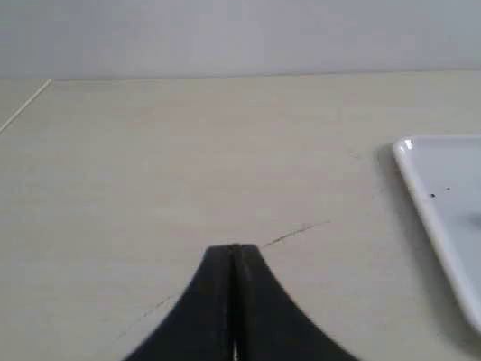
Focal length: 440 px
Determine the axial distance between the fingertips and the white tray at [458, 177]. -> 0.296 meters
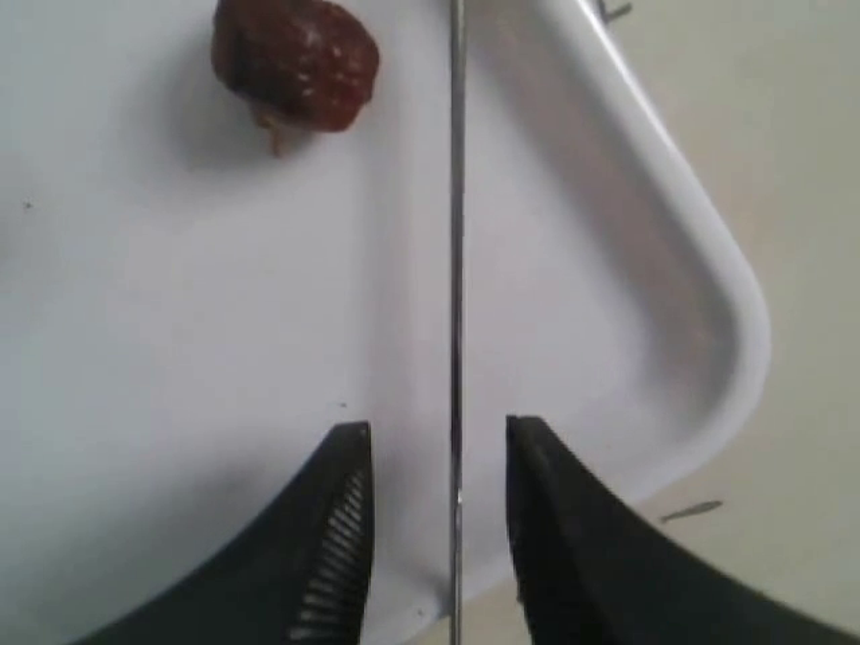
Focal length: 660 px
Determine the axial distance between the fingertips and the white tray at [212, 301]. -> 0.022 meters
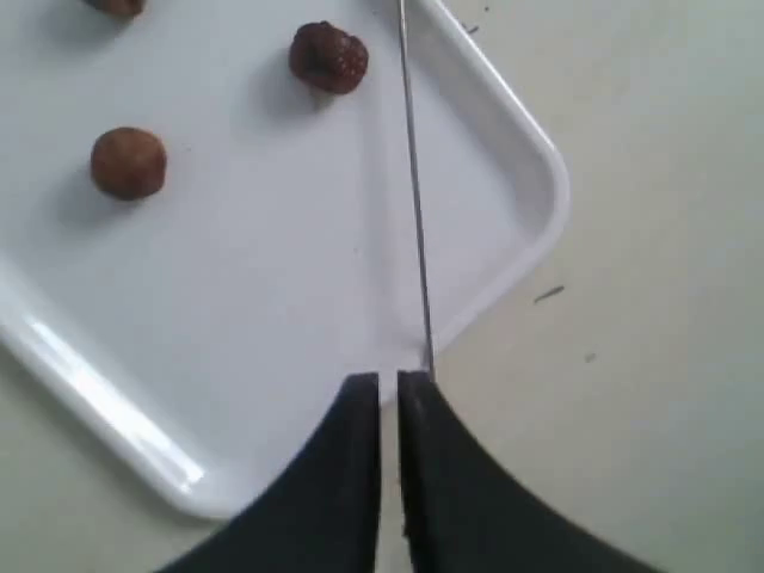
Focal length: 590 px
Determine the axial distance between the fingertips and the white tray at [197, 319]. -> 0.102 meters
